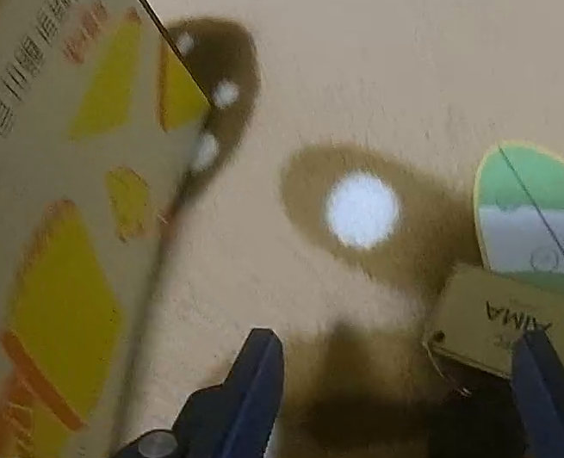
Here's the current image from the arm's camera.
Q1. Need to know the nearer one: the surface at 178,1 or the surface at 15,66. Tell me briefly.
A1. Closer: the surface at 15,66

Q2. What's the difference between how far the surface at 209,77 is and how far the surface at 486,208 is from the camera? Tell me briefly.
A2. About 7.4 cm.

Q3. So which is further, the surface at 493,198 or the surface at 185,3? Tell me briefly.
A3. Probably the surface at 185,3.

Q4. What distance is the surface at 532,135 from the camera at? Tell me briefly.
A4. The surface at 532,135 sits about 17.1 cm away.

